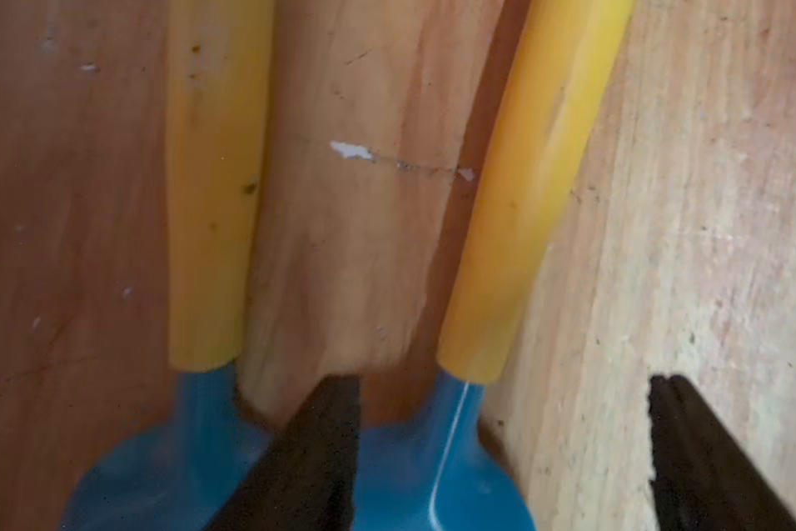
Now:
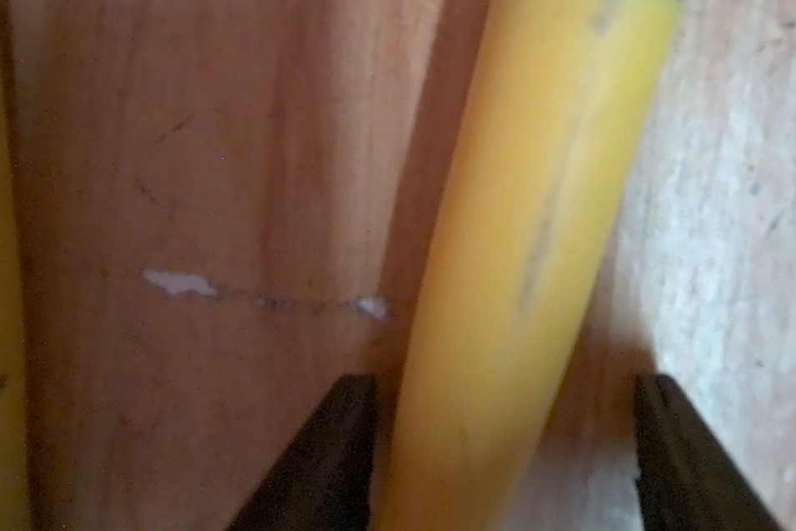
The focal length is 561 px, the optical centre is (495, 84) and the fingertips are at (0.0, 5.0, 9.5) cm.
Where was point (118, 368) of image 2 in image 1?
[306, 201]
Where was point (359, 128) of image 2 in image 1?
[466, 63]
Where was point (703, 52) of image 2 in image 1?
[671, 31]
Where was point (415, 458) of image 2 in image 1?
[481, 230]
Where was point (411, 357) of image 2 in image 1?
[483, 174]
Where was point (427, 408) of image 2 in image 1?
[491, 198]
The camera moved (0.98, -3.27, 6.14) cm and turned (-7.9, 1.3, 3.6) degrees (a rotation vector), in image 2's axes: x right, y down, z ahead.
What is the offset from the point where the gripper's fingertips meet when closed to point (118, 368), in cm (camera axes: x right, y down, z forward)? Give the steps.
Same point in image 1: (306, 201)
Lens distortion: small
Without the rotation = (306, 201) rotated by (7.9, -1.3, -3.6) degrees = (301, 134)
Parallax in y = 134 - 368 = -234 px
Pixels from centre = 134 - 84 = 50 px
Depth = (focal length × move down - pixels from centre × move ahead) / parallax = (561 × (-3.27) - 50 × 6.14) / (-234) = (-1834.47 - 307) / (-234) = -2141.47 / (-234) = 9.2 cm
Right of the camera ≈ -6.2 cm
Down from the camera ≈ 4.3 cm
Offset = (right, down, depth) - fingertips = (-6.2, 4.3, 9.2) - (0.0, 5.0, 9.5) = (-6.2, -0.7, -0.3) cm
Between the fingers? no
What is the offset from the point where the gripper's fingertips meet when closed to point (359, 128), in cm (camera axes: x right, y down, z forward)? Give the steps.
Same point in image 1: (466, 63)
Lens distortion: small
Without the rotation = (466, 63) rotated by (7.9, -1.3, -3.6) degrees = (449, -13)
Parallax in y = -13 - 128 = -141 px
Pixels from centre = -13 - 84 = -97 px
Depth = (focal length × move down - pixels from centre × move ahead) / parallax = (561 × (-3.27) - (-97) × 6.14) / (-141) = (-1834.47 - (-595.58)) / (-141) = -1238.89 / (-141) = 8.8 cm
Right of the camera = (x - centre x) × depth / focal length = (359 - 495) × 8.8 / 561 = -2.1 cm
Down from the camera = (y - centre y) × depth / focal length = (128 - 84) × 8.8 / 561 = 0.7 cm
Offset = (right, down, depth) - fingertips = (-2.1, 0.7, 8.8) - (0.0, 5.0, 9.5) = (-2.1, -4.3, -0.7) cm
Between the fingers? no
